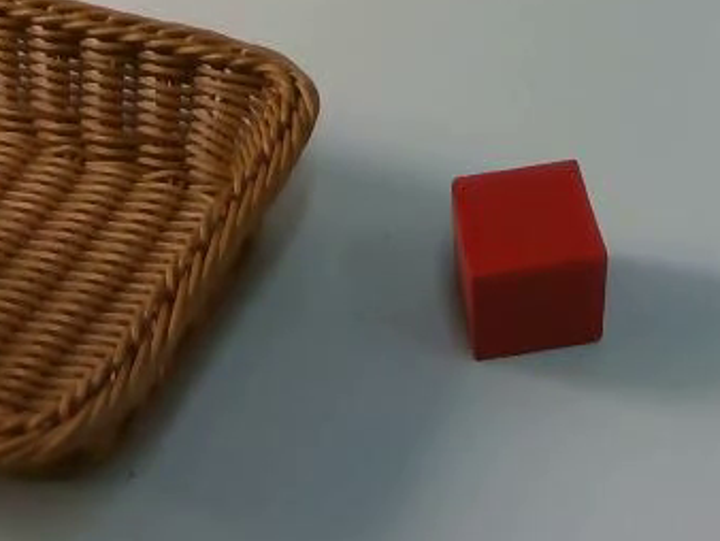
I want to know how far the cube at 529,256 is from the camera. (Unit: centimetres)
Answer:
46.0 cm.
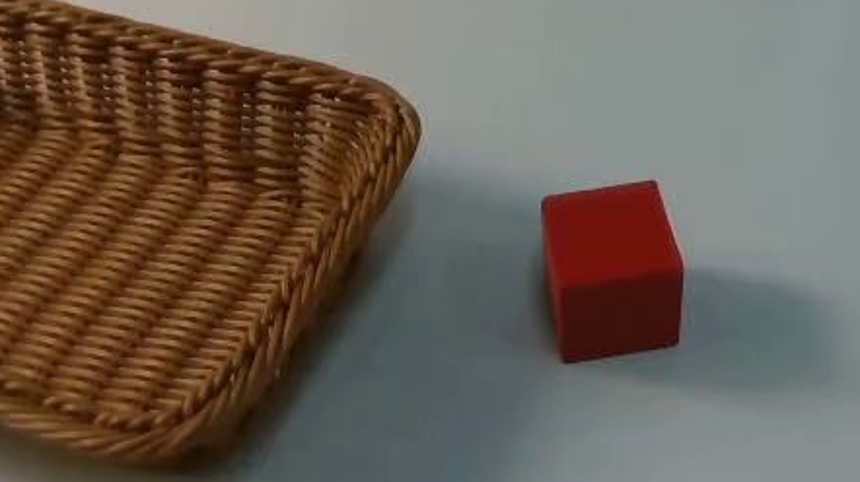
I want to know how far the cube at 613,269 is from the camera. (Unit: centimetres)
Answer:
46.0 cm.
